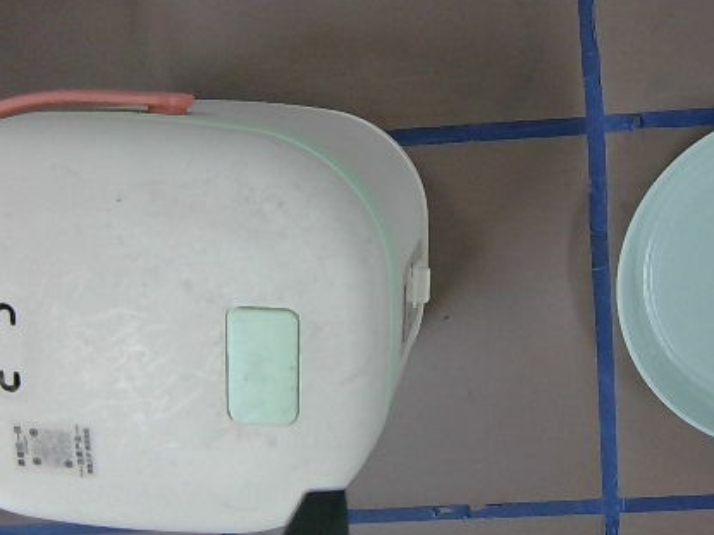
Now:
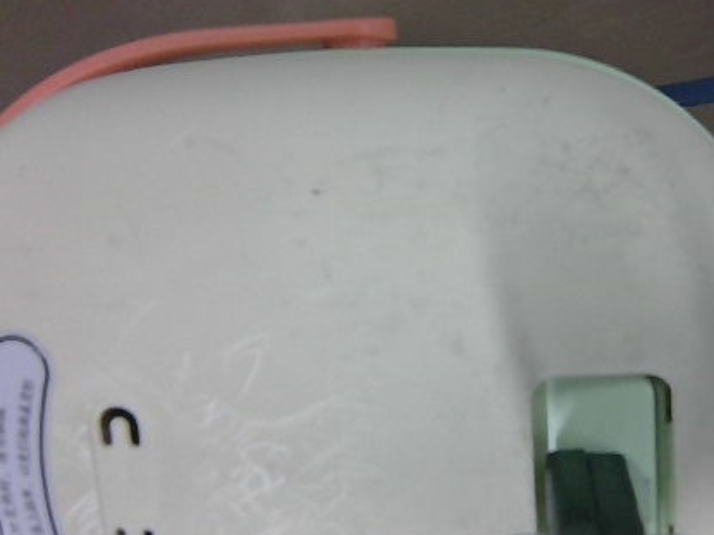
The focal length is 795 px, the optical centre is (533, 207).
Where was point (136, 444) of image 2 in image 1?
[13, 324]
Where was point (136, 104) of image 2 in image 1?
[27, 141]
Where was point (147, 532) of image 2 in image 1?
[15, 373]
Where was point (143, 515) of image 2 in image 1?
[14, 363]
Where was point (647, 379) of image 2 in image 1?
[289, 311]
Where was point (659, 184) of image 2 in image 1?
[298, 213]
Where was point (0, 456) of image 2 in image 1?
out of view
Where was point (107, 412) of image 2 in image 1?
out of view
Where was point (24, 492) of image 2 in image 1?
out of view
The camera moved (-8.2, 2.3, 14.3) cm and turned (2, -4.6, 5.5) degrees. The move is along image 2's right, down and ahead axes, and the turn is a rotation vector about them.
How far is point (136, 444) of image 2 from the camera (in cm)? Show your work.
Match in image 1: (13, 324)
Lens distortion: small
With the camera's turn undone = (13, 324) rotated by (-2, 4.6, -5.5) degrees = (111, 391)
Disparity in y = 391 - 444 = -53 px
Pixels from centre = 391 - 207 = 184 px
Depth = (focal length * move down - pixels from centre * move ahead) / disparity = (795 * 2.3 - 184 * 14.3) / (-53) = (1828.5 - 2631.2) / (-53) = -802.7 / (-53) = 15.1 cm
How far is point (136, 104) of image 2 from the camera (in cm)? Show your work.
Match in image 1: (27, 141)
Lens distortion: small
With the camera's turn undone = (27, 141) rotated by (-2, 4.6, -5.5) degrees = (111, 215)
Disparity in y = 215 - 104 = 111 px
Pixels from centre = 215 - 207 = 8 px
Depth = (focal length * move down - pixels from centre * move ahead) / disparity = (795 * 2.3 - 8 * 14.3) / 111 = (1828.5 - 114.4) / 111 = 1714.1 / 111 = 15.4 cm
